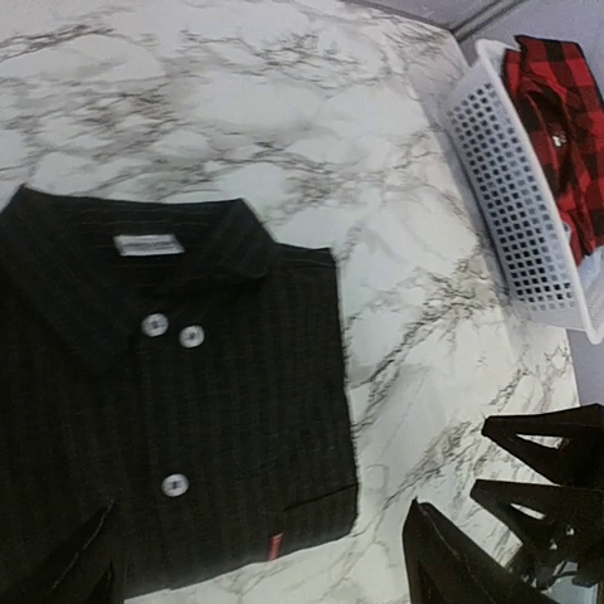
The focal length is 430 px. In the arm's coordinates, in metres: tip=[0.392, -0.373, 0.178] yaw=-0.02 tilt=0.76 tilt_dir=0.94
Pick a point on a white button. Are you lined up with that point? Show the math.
White button: pixel (174, 485)
Where the gripper would land, going straight down: (149, 454)
Offset right in the picture: about 0.012 m
Offset up in the picture: about -0.018 m
Picture right, in the arm's axes = (cos(yaw), sin(yaw)) = (cos(-0.02), sin(-0.02)) = (1.000, -0.020)
Picture up, in the arm's axes = (-sin(yaw), cos(yaw)) = (0.020, 1.000)
Move = offset right * picture right + offset up * picture up = 0.012 * (1.000, -0.020) + (-0.018) * (0.020, 1.000) = (0.012, -0.018) m
Target = tip + move = (0.392, -0.373) + (0.012, -0.018) = (0.404, -0.391) m
Length of the move = sqrt(0.012^2 + (-0.018)^2) = 0.022 m
Lined up (within 0.02 m)? 0.022 >= 0.02, so no
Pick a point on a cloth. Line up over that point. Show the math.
Cloth: pixel (166, 383)
Where the gripper would land, going straight down: (149, 454)
Offset right in the picture: about 0.010 m
Offset up in the picture: about 0.036 m
Picture right, in the arm's axes = (cos(yaw), sin(yaw)) = (cos(-0.02), sin(-0.02)) = (1.000, -0.020)
Picture up, in the arm's axes = (-sin(yaw), cos(yaw)) = (0.020, 1.000)
Move = offset right * picture right + offset up * picture up = 0.010 * (1.000, -0.020) + 0.036 * (0.020, 1.000) = (0.011, 0.036) m
Target = tip + move = (0.392, -0.373) + (0.011, 0.036) = (0.403, -0.337) m
Length of the move = sqrt(0.011^2 + 0.036^2) = 0.038 m
Lined up before moving (within 0.02 m)? 0.038 >= 0.02, so no
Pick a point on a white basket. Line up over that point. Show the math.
White basket: pixel (560, 295)
Where the gripper would land, going straight down: (149, 454)
Offset right in the picture: about 0.400 m
Offset up in the picture: about 0.110 m
Picture right, in the arm's axes = (cos(yaw), sin(yaw)) = (cos(-0.02), sin(-0.02)) = (1.000, -0.020)
Picture up, in the arm's axes = (-sin(yaw), cos(yaw)) = (0.020, 1.000)
Move = offset right * picture right + offset up * picture up = 0.400 * (1.000, -0.020) + 0.110 * (0.020, 1.000) = (0.402, 0.102) m
Target = tip + move = (0.392, -0.373) + (0.402, 0.102) = (0.794, -0.271) m
Length of the move = sqrt(0.402^2 + 0.102^2) = 0.415 m
Lined up before moving (within 0.02 m)? 0.415 >= 0.02, so no
